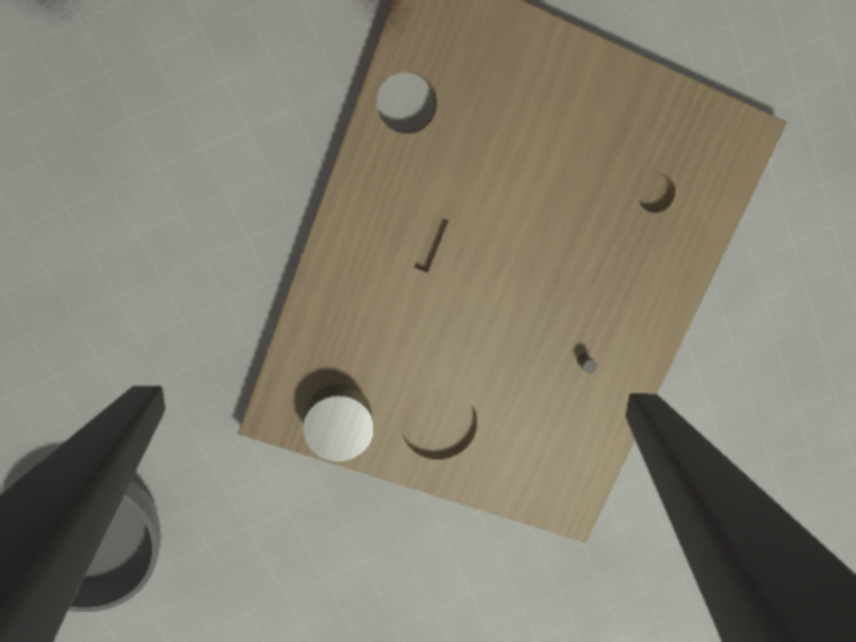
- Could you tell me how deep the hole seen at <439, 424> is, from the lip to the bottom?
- 0.5 centimeters.
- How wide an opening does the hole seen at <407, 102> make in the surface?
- 2.1 centimeters.
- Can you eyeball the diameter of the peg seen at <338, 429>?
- 2.5 centimeters.
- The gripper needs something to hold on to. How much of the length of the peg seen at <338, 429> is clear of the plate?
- 1.3 centimeters.
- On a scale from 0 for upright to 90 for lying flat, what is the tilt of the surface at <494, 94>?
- 90°.
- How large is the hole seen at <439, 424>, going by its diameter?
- 3.0 centimeters.
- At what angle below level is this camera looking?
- 74°.
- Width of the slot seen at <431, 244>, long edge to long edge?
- 0.6 centimeters.
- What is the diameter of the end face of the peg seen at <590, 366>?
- 0.5 centimeters.
